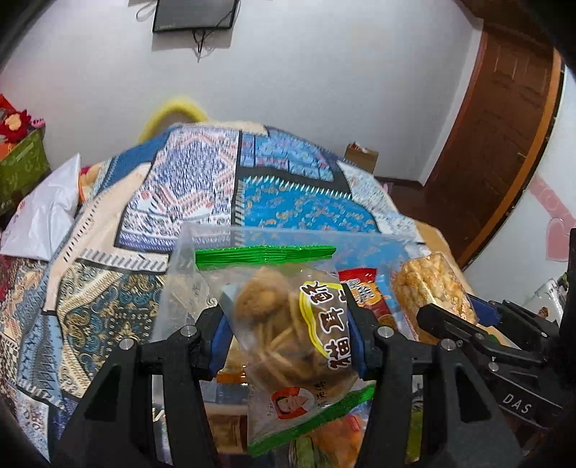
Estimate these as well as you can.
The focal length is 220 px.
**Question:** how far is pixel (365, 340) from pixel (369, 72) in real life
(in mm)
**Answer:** 1508 millimeters

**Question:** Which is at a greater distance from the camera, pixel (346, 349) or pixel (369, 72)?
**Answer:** pixel (369, 72)

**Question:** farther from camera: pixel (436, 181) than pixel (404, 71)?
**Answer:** yes

